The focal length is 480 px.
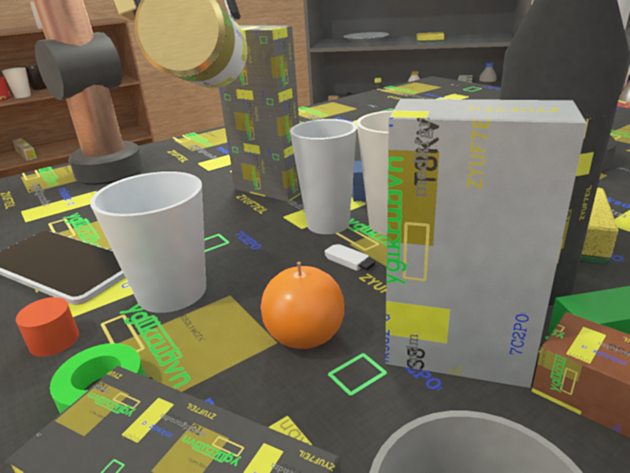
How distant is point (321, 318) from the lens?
0.331 m

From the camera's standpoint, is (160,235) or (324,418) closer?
(324,418)

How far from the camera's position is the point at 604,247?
1.390ft

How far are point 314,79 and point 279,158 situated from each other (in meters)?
1.807

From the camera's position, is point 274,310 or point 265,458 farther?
point 274,310

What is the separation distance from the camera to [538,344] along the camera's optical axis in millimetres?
296

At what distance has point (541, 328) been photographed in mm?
290

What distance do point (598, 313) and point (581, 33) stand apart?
180 mm

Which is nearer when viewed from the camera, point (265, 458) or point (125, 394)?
point (265, 458)

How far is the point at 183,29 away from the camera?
1.280ft

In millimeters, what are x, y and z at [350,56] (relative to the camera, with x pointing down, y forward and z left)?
(-891, 2399, -173)

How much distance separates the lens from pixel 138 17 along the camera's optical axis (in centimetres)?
39.0

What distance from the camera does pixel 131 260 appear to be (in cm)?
37.7

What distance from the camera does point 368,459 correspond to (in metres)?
0.276

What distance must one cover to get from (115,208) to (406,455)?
12.35 inches

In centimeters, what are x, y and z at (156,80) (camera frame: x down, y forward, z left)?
(-87.4, 270.8, 88.7)

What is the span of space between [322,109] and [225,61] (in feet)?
1.805
